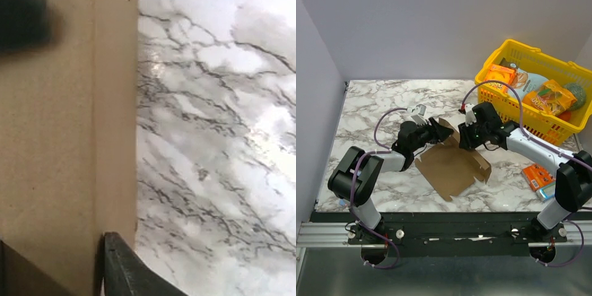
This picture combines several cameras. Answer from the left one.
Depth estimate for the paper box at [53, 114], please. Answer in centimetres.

12

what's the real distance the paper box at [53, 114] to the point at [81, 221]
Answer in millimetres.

31

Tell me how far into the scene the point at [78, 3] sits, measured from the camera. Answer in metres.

0.12

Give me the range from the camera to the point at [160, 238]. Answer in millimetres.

256

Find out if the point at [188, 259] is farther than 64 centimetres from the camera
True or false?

false

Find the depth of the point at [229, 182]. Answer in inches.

10

